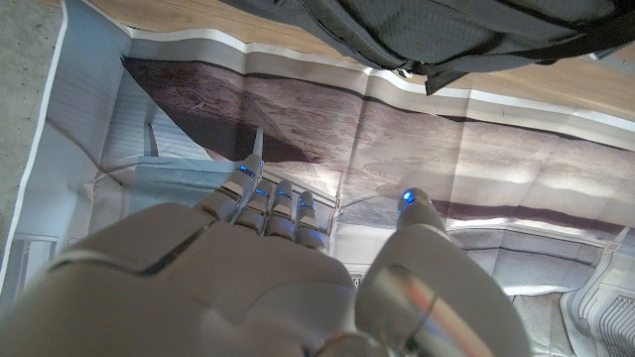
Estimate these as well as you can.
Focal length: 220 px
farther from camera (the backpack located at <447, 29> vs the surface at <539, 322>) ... The surface at <539, 322>.
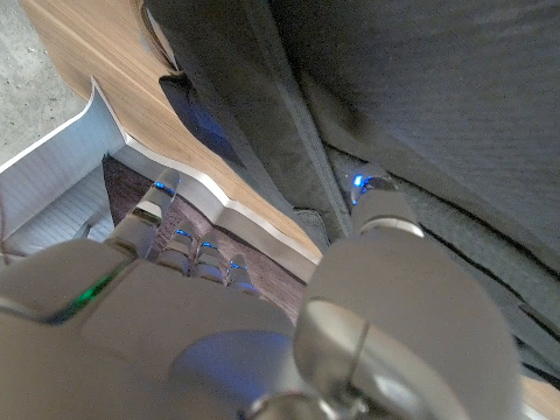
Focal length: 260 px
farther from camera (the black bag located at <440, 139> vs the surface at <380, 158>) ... The surface at <380, 158>.
